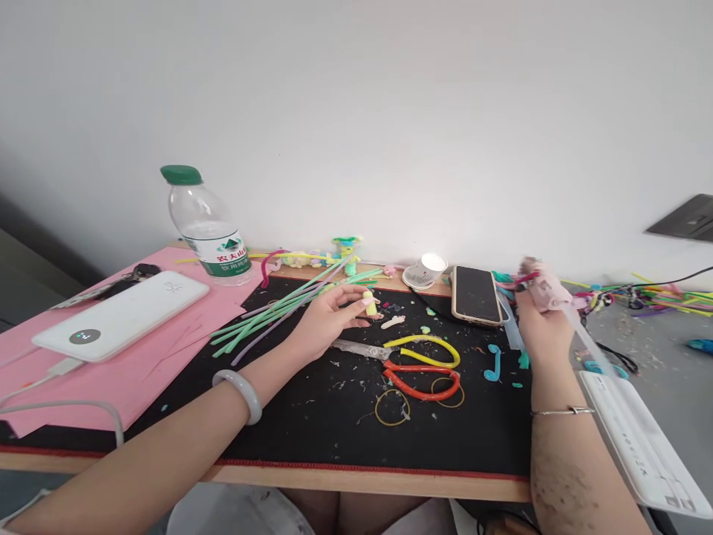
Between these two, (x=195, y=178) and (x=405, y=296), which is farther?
(x=405, y=296)

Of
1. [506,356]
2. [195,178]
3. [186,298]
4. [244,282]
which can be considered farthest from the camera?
[244,282]

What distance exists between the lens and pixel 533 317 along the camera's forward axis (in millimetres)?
265

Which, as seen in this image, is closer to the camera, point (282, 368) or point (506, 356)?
point (282, 368)

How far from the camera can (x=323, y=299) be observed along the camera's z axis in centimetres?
30.4

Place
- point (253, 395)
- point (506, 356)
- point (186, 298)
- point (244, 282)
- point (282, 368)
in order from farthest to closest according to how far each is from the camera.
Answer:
point (244, 282) > point (186, 298) > point (506, 356) > point (282, 368) > point (253, 395)

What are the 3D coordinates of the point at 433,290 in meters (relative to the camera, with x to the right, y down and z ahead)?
(0.151, 0.059, 0.438)

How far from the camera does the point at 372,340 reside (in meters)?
0.341

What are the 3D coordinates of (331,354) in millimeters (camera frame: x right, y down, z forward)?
(-31, 155, 318)

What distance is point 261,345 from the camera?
13.00 inches

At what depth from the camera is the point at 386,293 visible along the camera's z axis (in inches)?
16.60

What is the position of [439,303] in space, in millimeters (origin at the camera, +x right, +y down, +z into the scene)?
(149, 85, 402)

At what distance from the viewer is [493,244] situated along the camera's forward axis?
546 millimetres

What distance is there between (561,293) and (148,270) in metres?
0.581

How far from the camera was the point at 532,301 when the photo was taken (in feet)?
0.892

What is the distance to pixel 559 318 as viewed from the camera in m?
0.253

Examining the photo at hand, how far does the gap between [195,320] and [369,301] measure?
0.245 m

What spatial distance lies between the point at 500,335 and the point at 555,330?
0.389 ft

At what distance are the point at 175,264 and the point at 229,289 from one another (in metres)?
0.125

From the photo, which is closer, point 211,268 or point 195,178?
point 195,178

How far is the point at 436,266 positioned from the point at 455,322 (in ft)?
0.430

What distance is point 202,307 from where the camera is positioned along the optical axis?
0.378m

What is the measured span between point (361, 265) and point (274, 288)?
0.173 metres
